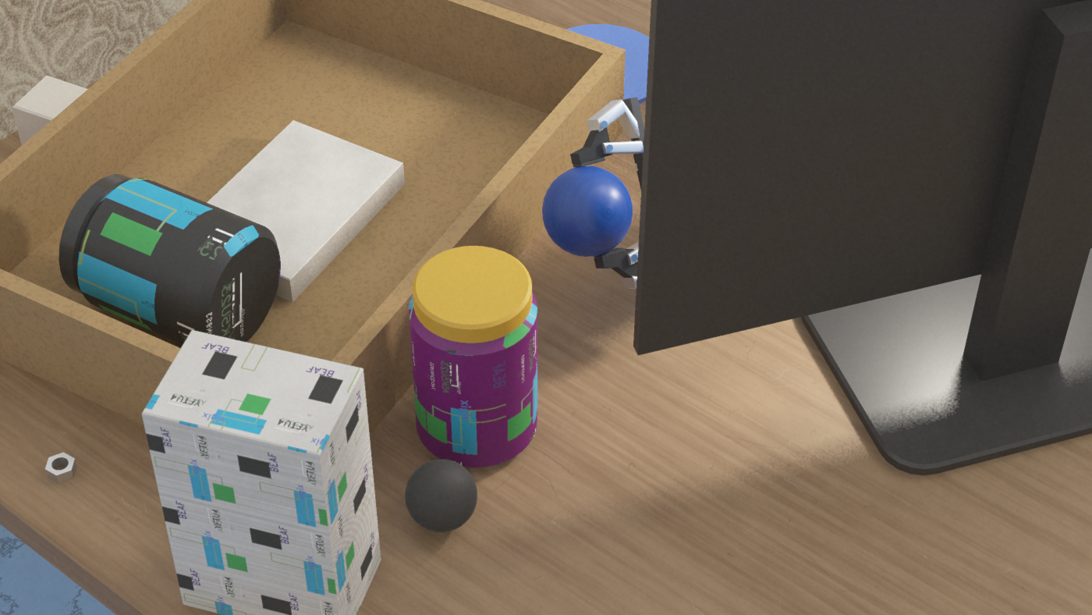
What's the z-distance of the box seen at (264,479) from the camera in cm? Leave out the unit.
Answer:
98.7
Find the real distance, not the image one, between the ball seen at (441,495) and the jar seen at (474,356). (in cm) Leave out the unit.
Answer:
8.4
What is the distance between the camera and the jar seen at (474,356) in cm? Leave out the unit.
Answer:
109.2
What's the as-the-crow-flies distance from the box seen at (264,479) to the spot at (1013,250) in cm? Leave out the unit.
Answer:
46.1
